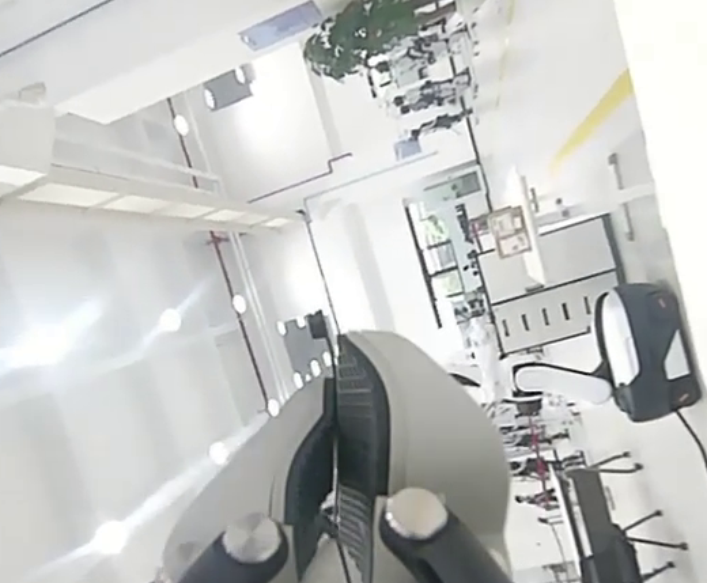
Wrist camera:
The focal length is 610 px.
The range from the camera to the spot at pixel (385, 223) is 7.64 metres.
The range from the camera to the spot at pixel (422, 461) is 0.10 metres.
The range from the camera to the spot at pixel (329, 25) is 5.57 metres.
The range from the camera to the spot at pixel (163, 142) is 7.58 metres.
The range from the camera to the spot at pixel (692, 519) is 3.57 metres.
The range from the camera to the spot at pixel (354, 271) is 7.87 metres.
